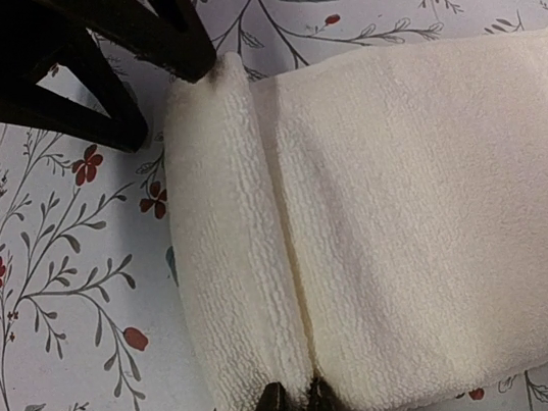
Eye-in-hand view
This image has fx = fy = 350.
<question>Please tell me the depth of the surface at (464, 191) as seen from the camera. Report lengths in centimetres. A rough figure will do.</question>
<answer>Looks like 10 centimeters.</answer>
<question>Between the surface at (275, 300) and the surface at (180, 149), which is further from where the shot was taken?</question>
<answer>Probably the surface at (180, 149).</answer>
<question>what is distance of the surface at (301, 193) to the camera
Report lengths in centimetres. A rough figure will do.</question>
<answer>It's 11 centimeters away.</answer>
<question>Which of these two is further from the camera: the surface at (429, 391), the surface at (301, 4)?</question>
<answer>Farther: the surface at (301, 4)</answer>
<question>how far away is the surface at (336, 31) from the camera in this shot
Report lengths in centimetres. A rough figure will do.</question>
<answer>The camera is 15 centimeters from the surface at (336, 31).</answer>
